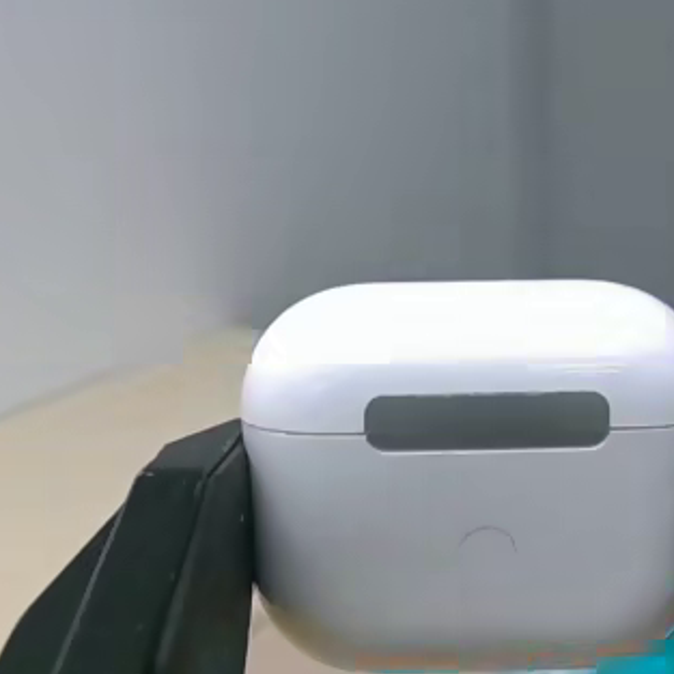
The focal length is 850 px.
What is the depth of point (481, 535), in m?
0.086
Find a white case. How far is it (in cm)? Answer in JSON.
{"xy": [479, 453], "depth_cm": 8.4}
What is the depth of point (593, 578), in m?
0.087
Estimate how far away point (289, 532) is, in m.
0.089
